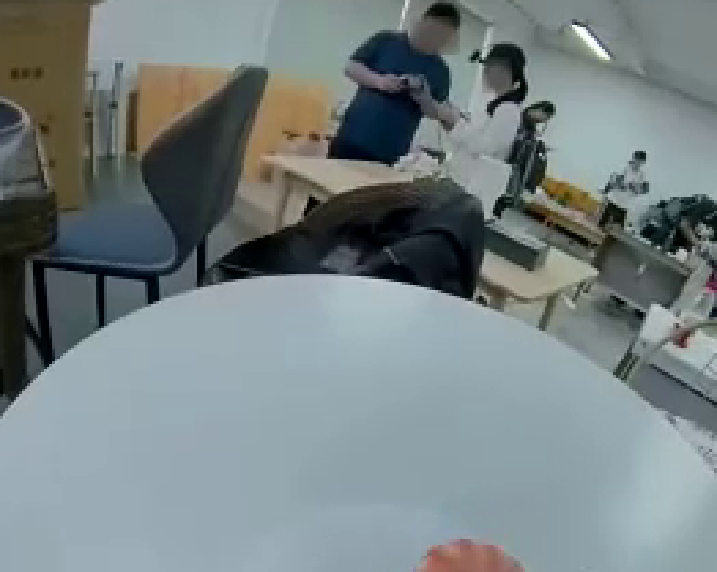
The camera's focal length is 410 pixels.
Camera distance of point (264, 80)?
Options: 0.2 m | 0.9 m | 2.0 m | 0.4 m
Answer: 0.9 m
Camera distance of point (321, 124)?
Options: 3.0 m | 4.3 m
Answer: 4.3 m
Camera distance of point (351, 105)?
Options: 1.3 m | 2.4 m | 4.3 m
Answer: 2.4 m
Camera distance of point (285, 239)?
Options: 2.1 m | 1.0 m
Answer: 1.0 m
Camera distance of point (513, 108)?
Options: 3.6 m | 2.0 m
Answer: 2.0 m
Camera distance of point (244, 234)?
Options: 2.3 m | 3.5 m
Answer: 2.3 m
Not the pixel distance, the real one: how far is point (351, 105) from point (472, 217)?
Options: 3.8 m | 2.0 m | 7.5 m | 1.0 m
Answer: 2.0 m
If I'm looking through this camera, how far away is point (472, 217)?
Options: 3.3 m | 0.7 m | 1.5 m | 0.3 m
Answer: 0.7 m
